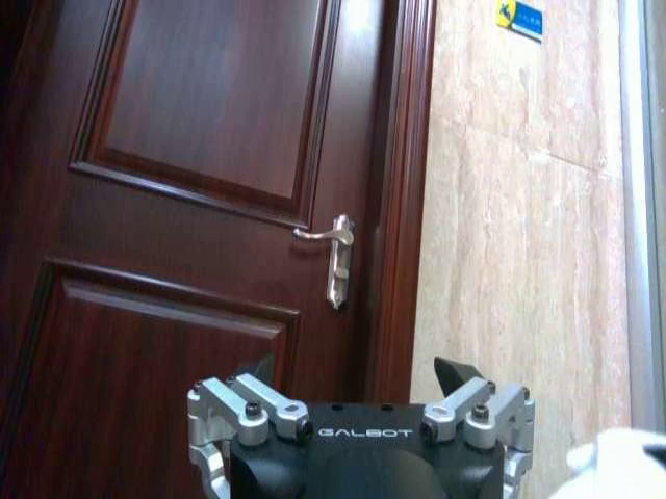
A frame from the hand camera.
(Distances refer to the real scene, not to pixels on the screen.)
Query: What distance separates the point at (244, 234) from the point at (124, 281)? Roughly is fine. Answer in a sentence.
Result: The Euclidean distance from the point at (244, 234) to the point at (124, 281) measures 214 millimetres.
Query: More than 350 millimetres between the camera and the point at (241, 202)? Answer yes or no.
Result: yes
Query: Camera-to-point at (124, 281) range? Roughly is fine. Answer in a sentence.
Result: The range from the camera to the point at (124, 281) is 591 millimetres.
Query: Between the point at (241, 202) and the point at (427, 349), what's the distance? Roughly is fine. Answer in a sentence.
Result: The real-world distance between the point at (241, 202) and the point at (427, 349) is approximately 404 millimetres.
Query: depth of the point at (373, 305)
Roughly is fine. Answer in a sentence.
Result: The image puts the point at (373, 305) at a depth of 612 millimetres.
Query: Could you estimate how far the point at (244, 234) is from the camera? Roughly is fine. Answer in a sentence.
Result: As far as I can tell, the point at (244, 234) is 650 millimetres from the camera.
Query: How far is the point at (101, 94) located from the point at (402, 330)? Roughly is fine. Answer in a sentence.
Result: The direct distance between the point at (101, 94) and the point at (402, 330) works out to 640 millimetres.
